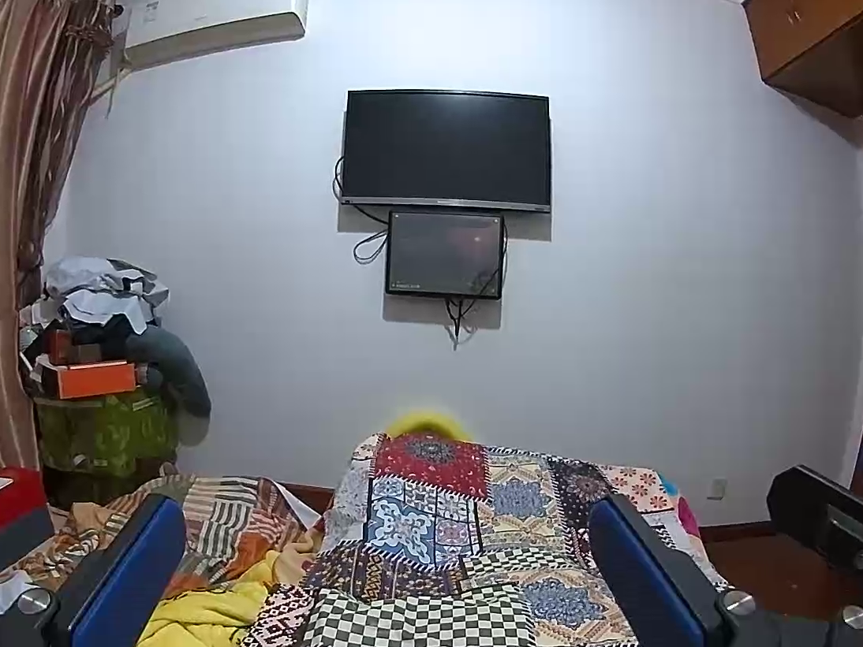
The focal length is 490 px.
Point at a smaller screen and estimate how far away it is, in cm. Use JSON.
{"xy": [445, 253], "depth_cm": 160.2}
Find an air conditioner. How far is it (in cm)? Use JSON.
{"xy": [217, 16], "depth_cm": 152.0}
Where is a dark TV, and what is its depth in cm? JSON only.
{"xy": [448, 147], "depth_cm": 155.9}
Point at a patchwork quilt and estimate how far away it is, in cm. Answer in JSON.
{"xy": [465, 609], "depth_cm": 52.9}
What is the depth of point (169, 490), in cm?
118.5
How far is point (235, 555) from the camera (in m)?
0.99
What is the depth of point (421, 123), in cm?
155.9
